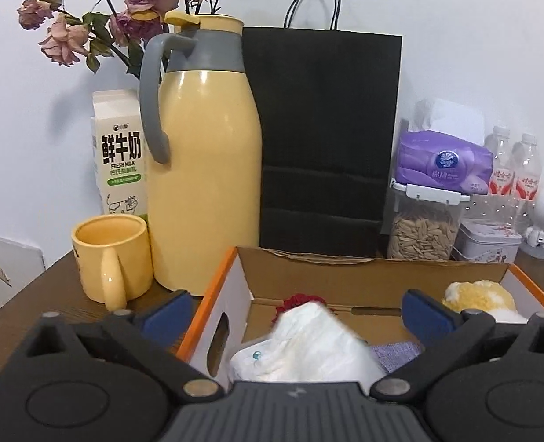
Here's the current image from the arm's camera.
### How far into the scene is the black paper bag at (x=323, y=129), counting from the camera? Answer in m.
Approximately 0.427 metres.

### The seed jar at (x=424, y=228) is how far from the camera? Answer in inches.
It's 16.7 inches away.

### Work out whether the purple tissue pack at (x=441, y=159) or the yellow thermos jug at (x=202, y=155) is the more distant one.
The purple tissue pack.

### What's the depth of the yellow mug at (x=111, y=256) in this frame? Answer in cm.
It's about 30.3 centimetres away.

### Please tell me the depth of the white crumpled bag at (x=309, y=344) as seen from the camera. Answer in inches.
It's roughly 7.9 inches from the lens.

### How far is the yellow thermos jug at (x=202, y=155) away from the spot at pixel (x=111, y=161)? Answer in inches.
Straight line: 7.1 inches.

